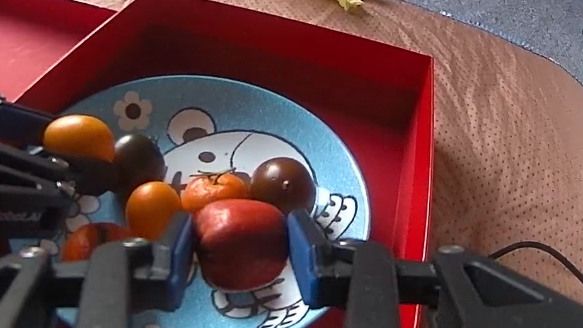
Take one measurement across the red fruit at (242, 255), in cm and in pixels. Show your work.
Physical size ≈ 3.0 cm
Edges: (237, 198), (246, 291)
Size in pixels = sqrt((246 - 237)^2 + (291 - 198)^2) = 93 px
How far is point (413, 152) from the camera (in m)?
0.293
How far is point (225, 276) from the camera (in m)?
0.136
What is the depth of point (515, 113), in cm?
38.0
